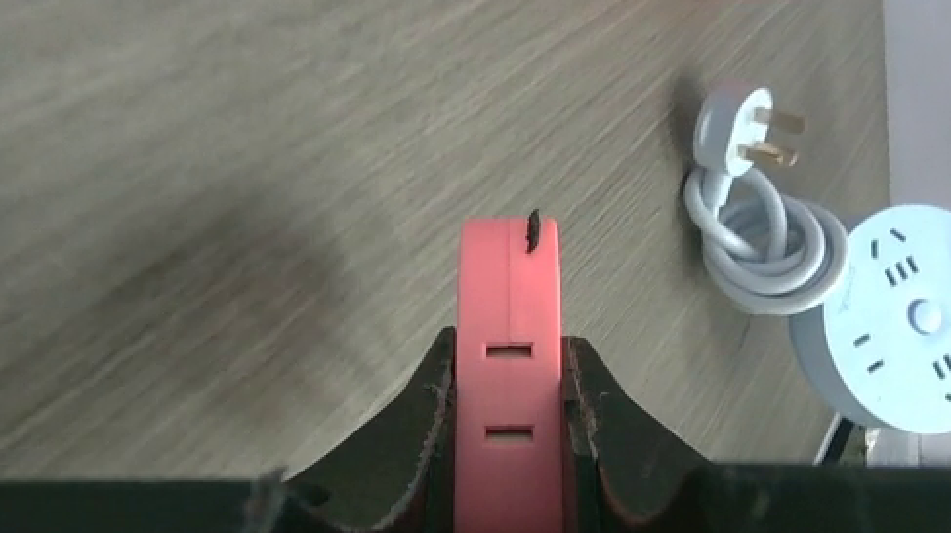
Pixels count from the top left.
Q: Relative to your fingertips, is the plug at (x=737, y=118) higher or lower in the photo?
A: higher
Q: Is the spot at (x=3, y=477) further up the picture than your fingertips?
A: no
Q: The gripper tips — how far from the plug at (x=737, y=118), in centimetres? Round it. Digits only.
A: 18
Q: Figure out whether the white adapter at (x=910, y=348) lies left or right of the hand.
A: right
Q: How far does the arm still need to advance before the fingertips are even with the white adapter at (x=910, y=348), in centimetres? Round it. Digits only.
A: 9
